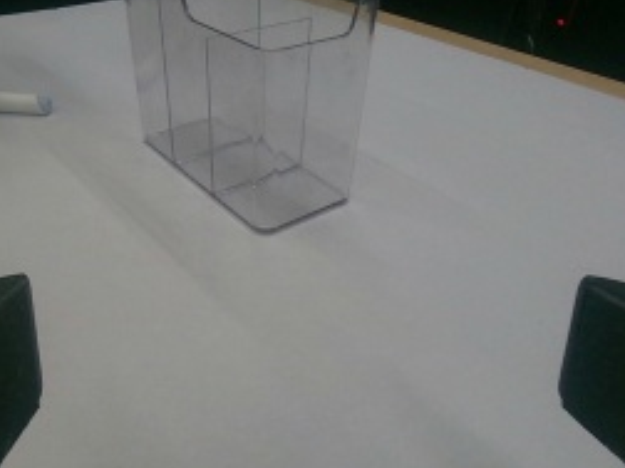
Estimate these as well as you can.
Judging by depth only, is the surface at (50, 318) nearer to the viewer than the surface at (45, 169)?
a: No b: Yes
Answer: b
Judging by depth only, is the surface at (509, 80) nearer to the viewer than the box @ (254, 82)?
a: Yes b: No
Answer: b
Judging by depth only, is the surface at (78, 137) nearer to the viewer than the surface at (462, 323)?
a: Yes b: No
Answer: b
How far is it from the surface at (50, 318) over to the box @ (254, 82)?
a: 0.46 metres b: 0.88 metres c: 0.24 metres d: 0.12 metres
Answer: d
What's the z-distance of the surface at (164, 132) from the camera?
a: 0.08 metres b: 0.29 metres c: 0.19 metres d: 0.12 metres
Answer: b
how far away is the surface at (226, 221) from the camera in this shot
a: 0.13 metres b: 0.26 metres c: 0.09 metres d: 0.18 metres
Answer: b
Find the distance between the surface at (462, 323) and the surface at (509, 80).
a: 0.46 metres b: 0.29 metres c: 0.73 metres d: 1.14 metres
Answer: b
